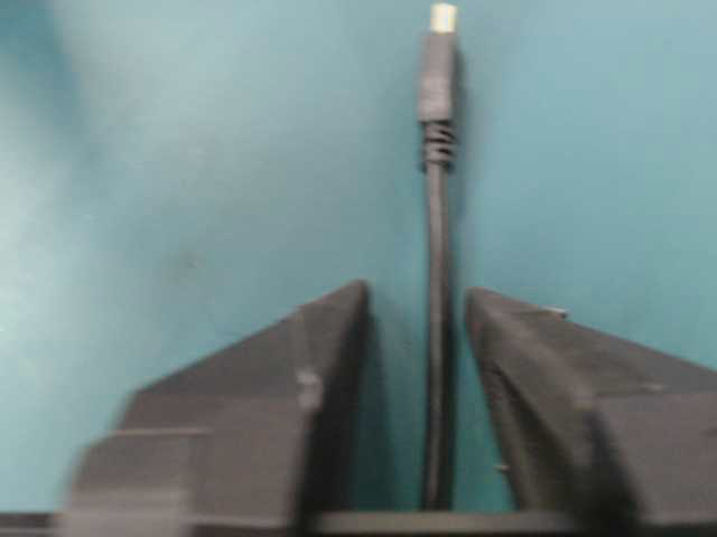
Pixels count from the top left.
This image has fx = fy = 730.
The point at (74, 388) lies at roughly 13.4 centimeters from the camera.
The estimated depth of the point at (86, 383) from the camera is 13.5 centimeters.
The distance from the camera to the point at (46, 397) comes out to 13.3 centimeters.
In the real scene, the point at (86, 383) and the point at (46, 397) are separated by 0.7 centimeters, point to point.
